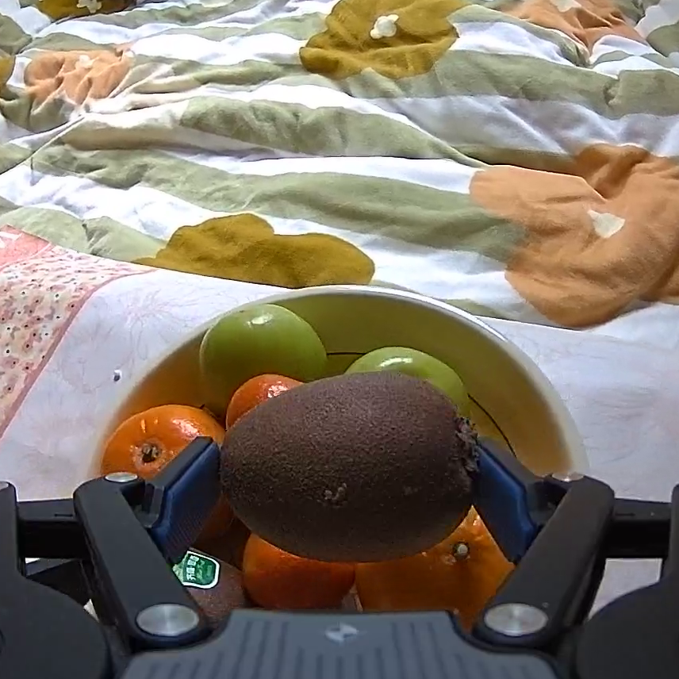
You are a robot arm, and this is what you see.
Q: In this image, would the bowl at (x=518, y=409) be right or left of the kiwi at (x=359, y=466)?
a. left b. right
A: b
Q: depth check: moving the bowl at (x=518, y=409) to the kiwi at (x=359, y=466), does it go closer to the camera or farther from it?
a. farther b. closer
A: b
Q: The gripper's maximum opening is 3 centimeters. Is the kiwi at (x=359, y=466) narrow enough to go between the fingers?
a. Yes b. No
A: b
